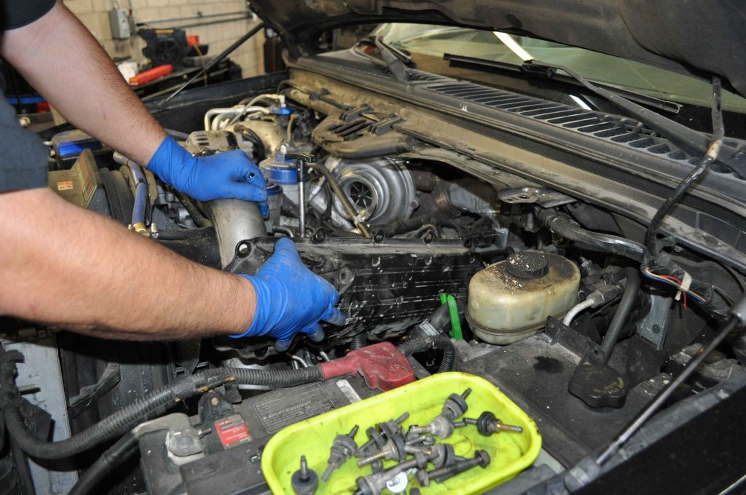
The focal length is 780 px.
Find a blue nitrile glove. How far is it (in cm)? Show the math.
Pixel: (209, 173)
Opposite edges: (151, 159), (266, 186)
Span in pixels = sqrt((266 - 151)^2 + (186 - 159)^2) = 118 px
Actual span ≈ 20.7 cm
Distance = focal length * actual span / span in pixels = 780 * 20.7 / 118 = 136.8 cm
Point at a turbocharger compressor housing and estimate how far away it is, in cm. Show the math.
Pixel: (376, 189)
Opposite edges: (331, 168), (417, 203)
Span in pixels = sqrt((417 - 331)^2 + (203 - 168)^2) = 93 px
Actual span ≈ 17.3 cm
Distance = focal length * actual span / span in pixels = 780 * 17.3 / 93 = 145.1 cm
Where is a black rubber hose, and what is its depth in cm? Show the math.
Pixel: (108, 422)
Opposite edges: (19, 444), (251, 370)
Span in pixels = sqrt((251 - 19)^2 + (444 - 370)^2) = 244 px
Actual span ≈ 30.0 cm
Distance = focal length * actual span / span in pixels = 780 * 30.0 / 244 = 95.9 cm
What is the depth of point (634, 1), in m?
1.049
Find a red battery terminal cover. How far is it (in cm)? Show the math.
Pixel: (373, 366)
Opposite edges: (320, 364), (413, 370)
Span in pixels = sqrt((413 - 320)^2 + (370 - 364)^2) = 93 px
Actual span ≈ 12.3 cm
Distance = focal length * actual span / span in pixels = 780 * 12.3 / 93 = 103.2 cm
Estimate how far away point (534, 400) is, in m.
0.966
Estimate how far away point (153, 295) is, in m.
0.942
